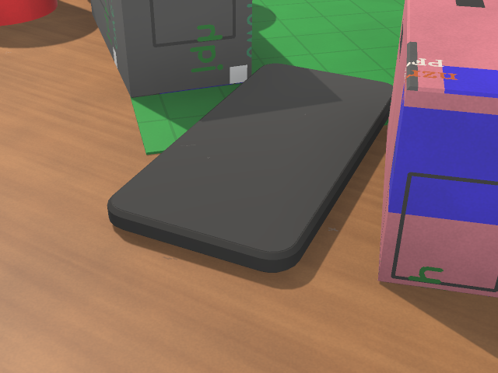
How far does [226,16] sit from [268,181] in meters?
0.109

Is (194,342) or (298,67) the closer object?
(194,342)

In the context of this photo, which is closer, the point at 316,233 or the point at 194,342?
the point at 194,342

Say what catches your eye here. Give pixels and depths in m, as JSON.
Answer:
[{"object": "phone", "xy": [258, 168], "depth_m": 0.247}]

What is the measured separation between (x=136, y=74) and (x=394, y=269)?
0.547ft

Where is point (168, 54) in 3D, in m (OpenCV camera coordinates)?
(-0.038, -0.063, 0.311)

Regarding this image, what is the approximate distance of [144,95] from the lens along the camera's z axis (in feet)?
1.046

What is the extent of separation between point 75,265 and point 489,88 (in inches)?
5.37

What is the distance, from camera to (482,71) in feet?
0.588

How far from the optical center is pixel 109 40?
359 mm

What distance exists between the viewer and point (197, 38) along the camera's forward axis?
1.023 ft

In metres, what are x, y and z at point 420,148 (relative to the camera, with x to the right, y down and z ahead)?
(0.047, -0.011, 0.179)

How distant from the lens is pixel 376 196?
0.248 m

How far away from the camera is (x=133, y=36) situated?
11.85 inches

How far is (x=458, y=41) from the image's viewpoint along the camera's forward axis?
7.84 inches

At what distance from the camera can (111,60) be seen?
361 mm

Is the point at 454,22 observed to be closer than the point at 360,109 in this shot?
Yes

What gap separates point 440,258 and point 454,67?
0.186ft
